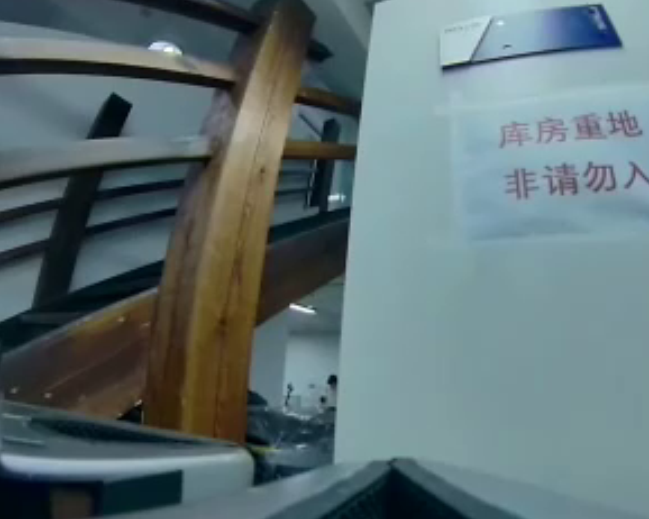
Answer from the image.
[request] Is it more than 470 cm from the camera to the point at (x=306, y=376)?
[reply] No
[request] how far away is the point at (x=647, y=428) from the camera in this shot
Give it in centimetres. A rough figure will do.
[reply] 21 cm
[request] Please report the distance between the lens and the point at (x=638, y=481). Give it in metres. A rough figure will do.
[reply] 0.19 m
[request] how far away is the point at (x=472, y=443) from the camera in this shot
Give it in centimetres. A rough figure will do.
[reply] 30 cm
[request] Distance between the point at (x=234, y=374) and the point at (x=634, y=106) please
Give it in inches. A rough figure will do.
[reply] 31 in
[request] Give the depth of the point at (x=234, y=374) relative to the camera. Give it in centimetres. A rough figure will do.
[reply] 64 cm
